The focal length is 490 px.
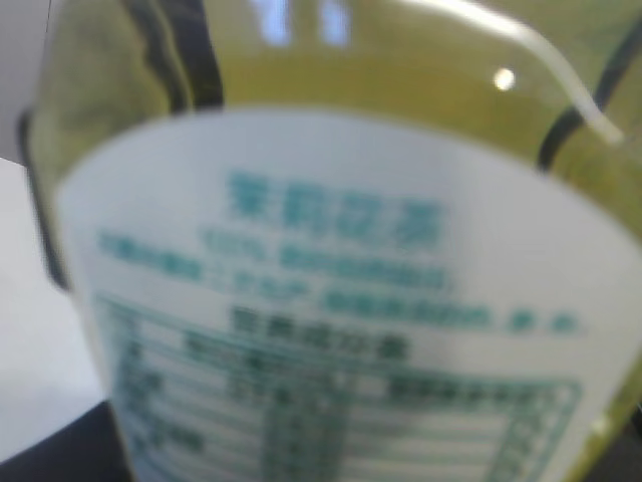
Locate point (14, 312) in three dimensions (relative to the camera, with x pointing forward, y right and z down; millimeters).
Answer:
(488, -301, 86)

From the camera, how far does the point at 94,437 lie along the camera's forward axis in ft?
0.242

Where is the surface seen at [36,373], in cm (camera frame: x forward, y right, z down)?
(44.3, -25.3, 13.2)

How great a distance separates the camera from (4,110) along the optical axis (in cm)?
83.2

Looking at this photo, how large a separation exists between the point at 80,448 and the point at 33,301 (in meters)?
0.512

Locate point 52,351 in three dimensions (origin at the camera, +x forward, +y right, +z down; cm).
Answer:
(46.8, -25.3, 11.9)

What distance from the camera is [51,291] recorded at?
529 millimetres

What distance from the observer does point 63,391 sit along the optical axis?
0.438m

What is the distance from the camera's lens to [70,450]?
0.226 feet

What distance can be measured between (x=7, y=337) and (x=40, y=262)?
118mm

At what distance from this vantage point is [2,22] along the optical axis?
761 millimetres

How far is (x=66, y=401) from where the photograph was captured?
43.2 cm

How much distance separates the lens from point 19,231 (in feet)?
1.928

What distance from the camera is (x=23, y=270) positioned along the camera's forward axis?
539 mm
